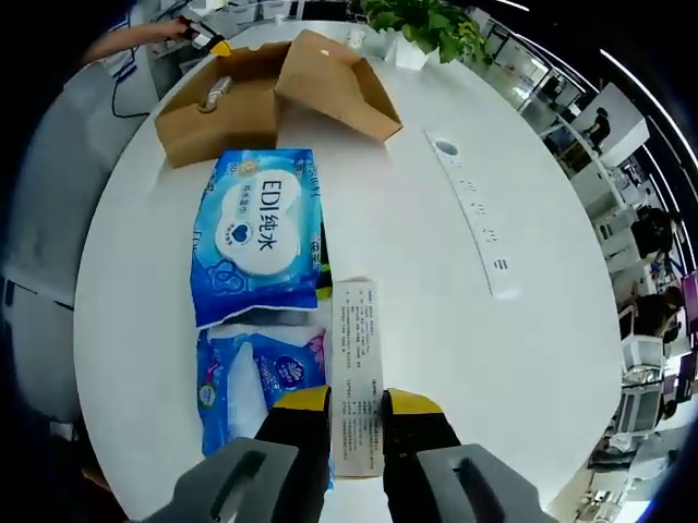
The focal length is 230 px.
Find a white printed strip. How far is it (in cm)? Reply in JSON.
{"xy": [358, 360], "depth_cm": 11.5}
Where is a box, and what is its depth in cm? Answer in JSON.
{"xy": [213, 120], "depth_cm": 17.2}
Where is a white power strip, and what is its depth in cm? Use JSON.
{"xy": [474, 207], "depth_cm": 28.2}
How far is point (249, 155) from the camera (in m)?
0.187
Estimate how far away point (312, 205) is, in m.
0.190
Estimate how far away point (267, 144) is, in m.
0.234
